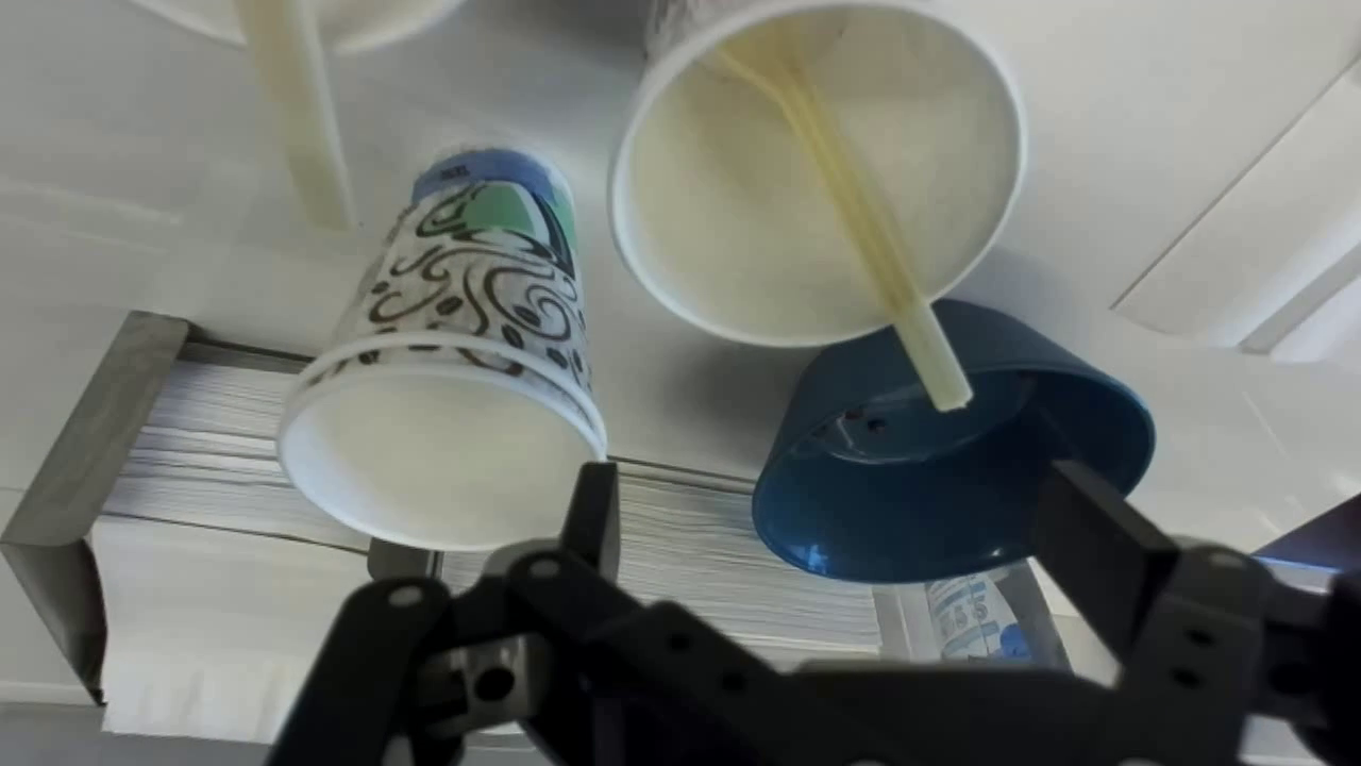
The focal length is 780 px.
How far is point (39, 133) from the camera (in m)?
0.265
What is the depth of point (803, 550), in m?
0.394
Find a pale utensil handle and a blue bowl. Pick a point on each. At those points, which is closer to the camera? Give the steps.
Pale utensil handle: at (333, 203), depth ≈ 16.0 cm
Blue bowl: at (895, 498), depth ≈ 42.3 cm
Depths: 16.0 < 42.3
Closer to the camera: pale utensil handle
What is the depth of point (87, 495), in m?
0.278
